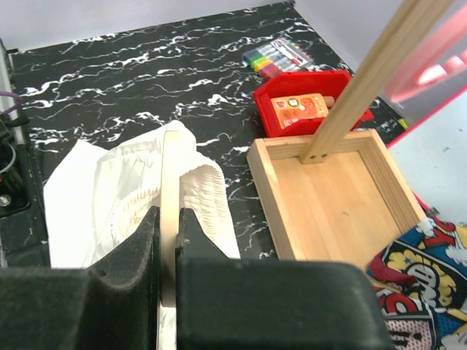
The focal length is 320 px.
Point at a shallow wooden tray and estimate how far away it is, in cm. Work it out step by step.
Pixel: (341, 206)
Opposite edges: (263, 207), (413, 195)
Size in pixels = √((413 − 263)² + (207 − 195)²) = 150 px
Real size ≈ 24.5 cm
Distance = focal length × real size / size in pixels = 320 × 24.5 / 150 = 52.3 cm
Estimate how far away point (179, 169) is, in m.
0.119
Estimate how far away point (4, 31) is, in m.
0.664
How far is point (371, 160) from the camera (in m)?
0.574
